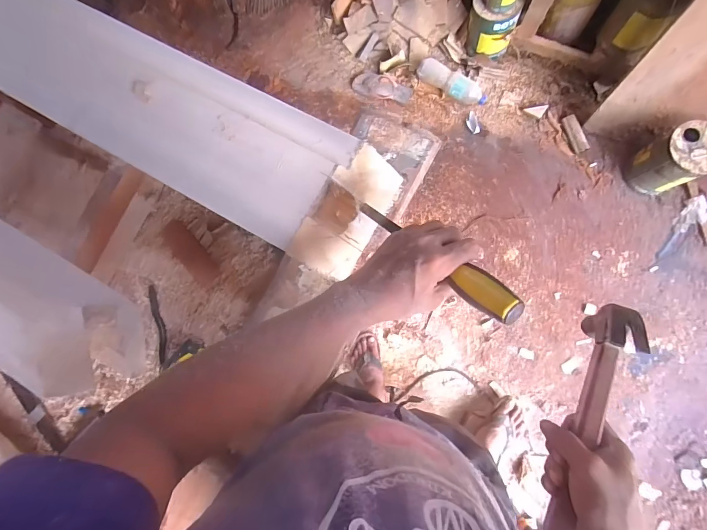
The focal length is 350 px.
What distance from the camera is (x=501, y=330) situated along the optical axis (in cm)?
125.9

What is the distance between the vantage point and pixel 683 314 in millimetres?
1243

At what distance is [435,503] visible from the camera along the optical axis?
0.863 ft

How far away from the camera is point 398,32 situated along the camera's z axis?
56.12 inches

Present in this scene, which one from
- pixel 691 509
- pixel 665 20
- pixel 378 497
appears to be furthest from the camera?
pixel 691 509

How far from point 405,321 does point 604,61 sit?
3.914 ft

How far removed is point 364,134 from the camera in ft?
1.718

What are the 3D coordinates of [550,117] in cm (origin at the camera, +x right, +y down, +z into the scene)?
(75.3, -56.5, 134.6)

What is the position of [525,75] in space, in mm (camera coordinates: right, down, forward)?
(684, -756, 1402)

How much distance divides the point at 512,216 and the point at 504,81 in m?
0.552

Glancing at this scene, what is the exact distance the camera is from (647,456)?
120.3cm

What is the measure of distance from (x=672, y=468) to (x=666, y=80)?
4.155ft

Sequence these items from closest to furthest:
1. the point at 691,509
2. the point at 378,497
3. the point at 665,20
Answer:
the point at 378,497 → the point at 665,20 → the point at 691,509

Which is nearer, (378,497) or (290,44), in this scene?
(378,497)

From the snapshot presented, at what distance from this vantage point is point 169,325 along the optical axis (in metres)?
0.529

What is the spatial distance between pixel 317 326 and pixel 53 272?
444mm

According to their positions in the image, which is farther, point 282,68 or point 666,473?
point 282,68

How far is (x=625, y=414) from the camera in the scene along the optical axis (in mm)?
1194

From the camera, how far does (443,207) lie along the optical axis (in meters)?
1.349

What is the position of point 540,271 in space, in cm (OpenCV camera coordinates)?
(68.5, 2.3, 128.5)

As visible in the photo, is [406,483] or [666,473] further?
[666,473]

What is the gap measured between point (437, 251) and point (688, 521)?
1561mm

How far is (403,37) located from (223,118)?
4.141 ft
